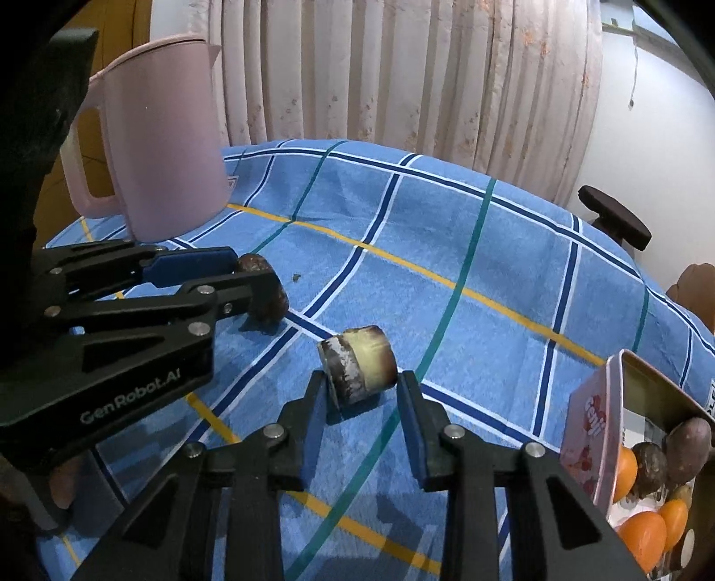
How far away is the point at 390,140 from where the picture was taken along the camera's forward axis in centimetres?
92.3

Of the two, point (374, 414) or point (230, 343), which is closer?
point (374, 414)

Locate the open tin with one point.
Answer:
(595, 429)

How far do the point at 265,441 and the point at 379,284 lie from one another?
13.3cm

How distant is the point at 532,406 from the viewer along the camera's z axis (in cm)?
12.9

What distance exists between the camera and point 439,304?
0.17 m

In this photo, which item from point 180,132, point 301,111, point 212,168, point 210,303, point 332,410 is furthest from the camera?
point 301,111

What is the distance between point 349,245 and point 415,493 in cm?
16.9

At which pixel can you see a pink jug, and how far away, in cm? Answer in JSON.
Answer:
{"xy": [166, 134], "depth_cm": 16.3}

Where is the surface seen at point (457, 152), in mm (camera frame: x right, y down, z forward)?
(417, -667, 989)

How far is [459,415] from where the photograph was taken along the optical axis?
0.13 metres

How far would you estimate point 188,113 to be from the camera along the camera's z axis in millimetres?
167

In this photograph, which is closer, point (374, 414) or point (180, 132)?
point (374, 414)

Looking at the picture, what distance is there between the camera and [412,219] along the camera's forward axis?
0.20 metres

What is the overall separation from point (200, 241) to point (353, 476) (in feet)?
0.76

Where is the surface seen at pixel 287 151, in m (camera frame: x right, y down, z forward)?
(-0.079, -0.170, 0.255)

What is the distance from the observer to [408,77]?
723mm

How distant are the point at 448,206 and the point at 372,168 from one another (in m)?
0.07

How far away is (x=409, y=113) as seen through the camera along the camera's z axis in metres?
0.83
